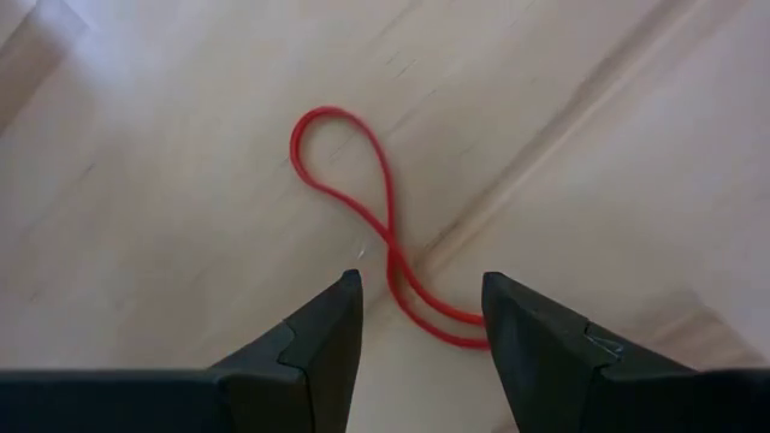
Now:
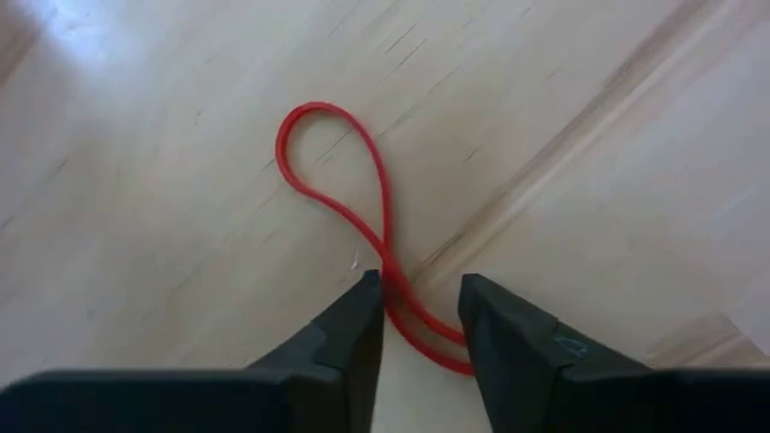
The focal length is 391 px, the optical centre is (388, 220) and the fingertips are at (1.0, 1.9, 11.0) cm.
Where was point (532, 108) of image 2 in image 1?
[515, 111]
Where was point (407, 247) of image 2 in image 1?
[409, 234]
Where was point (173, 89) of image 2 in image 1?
[193, 96]
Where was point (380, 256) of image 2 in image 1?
[386, 244]
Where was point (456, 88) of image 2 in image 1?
[449, 94]
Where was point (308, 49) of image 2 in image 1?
[318, 60]
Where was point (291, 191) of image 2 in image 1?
[304, 186]
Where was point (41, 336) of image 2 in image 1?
[63, 330]
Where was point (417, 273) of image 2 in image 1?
[419, 258]
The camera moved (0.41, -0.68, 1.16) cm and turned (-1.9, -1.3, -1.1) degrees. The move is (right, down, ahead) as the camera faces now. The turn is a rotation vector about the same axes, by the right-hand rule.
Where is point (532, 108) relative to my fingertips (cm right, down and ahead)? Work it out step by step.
Match in image 1: (515, 111)
Lens distortion: small, but there's too little parallax to triangulate reliably
Depth by eye ≈ 10.1 cm
Right of the camera = (x - centre x) × depth / focal length = (532 - 388) × 10.1 / 391 = 3.7 cm
Down from the camera = (y - centre y) × depth / focal length = (108 - 220) × 10.1 / 391 = -2.9 cm
Offset = (right, down, depth) - fingertips = (3.7, -2.9, 10.1) - (1.0, 1.9, 11.0) = (2.7, -4.8, -0.9) cm
Is that point where the fingertips would close? no
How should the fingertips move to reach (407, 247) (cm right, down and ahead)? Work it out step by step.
Match in image 1: (409, 234)
Lens distortion: small
Corrected for the turn = (409, 234) rotated by (1.9, 1.3, 1.1) degrees = (418, 222)
Parallax in y = 222 - 247 = -25 px
Pixels from centre = 222 - 220 = 2 px
Depth = (focal length × move down - pixels from centre × move ahead) / parallax = (391 × (-0.68) - 2 × 1.16) / (-25) = (-265.88 - 2.32) / (-25) = -268.2 / (-25) = 10.7 cm
Right of the camera = (x - centre x) × depth / focal length = (407 - 388) × 10.7 / 391 = 0.5 cm
Down from the camera = (y - centre y) × depth / focal length = (247 - 220) × 10.7 / 391 = 0.7 cm
Offset = (right, down, depth) - fingertips = (0.5, 0.7, 10.7) - (1.0, 1.9, 11.0) = (-0.5, -1.2, -0.3) cm
Is that point where the fingertips would close? maybe
